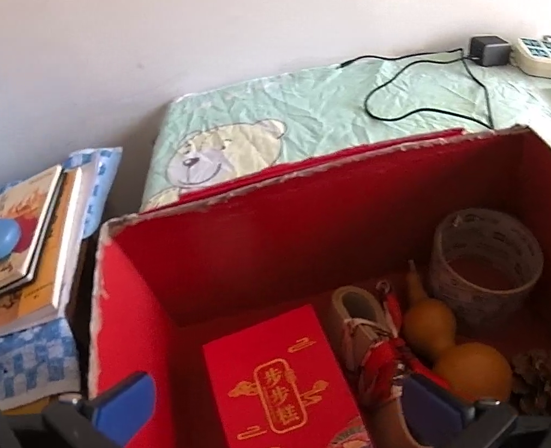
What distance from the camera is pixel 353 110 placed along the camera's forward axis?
499mm

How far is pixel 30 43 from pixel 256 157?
0.42 meters

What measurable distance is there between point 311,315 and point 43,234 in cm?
35.7

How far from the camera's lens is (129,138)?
65.3cm

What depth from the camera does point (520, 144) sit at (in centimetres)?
23.9

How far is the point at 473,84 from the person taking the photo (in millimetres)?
508

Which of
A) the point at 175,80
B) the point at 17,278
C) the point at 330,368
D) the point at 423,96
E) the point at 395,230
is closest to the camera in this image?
the point at 330,368

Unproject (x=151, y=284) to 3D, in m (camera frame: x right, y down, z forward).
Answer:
(-0.088, 0.041, 0.276)

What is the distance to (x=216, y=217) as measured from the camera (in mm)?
243

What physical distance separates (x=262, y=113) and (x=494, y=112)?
1.003ft

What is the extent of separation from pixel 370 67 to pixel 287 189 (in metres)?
0.42

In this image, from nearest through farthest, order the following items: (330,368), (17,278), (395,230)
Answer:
(330,368)
(395,230)
(17,278)

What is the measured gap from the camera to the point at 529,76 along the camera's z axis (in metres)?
0.52

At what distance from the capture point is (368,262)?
30.2cm

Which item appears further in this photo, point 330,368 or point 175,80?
point 175,80

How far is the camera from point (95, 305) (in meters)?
0.19

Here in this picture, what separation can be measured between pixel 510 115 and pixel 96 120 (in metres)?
0.62

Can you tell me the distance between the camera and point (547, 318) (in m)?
0.24

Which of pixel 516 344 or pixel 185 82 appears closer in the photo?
pixel 516 344

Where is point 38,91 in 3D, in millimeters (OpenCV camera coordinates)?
(-385, -229, 560)

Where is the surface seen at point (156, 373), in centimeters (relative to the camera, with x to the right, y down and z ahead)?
(-7.6, 9.3, 23.7)

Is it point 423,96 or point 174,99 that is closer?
point 423,96

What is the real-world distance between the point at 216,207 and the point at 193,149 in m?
0.29
